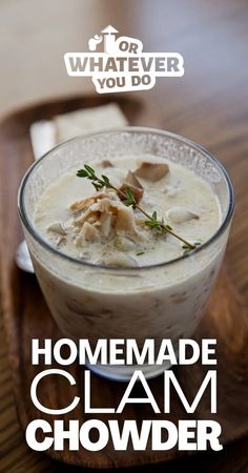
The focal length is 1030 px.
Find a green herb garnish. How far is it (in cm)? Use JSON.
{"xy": [133, 204], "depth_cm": 42.9}
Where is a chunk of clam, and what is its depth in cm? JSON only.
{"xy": [180, 214], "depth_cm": 43.8}
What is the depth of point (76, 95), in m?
0.601
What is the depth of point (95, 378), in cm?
45.1
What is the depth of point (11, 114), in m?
0.588
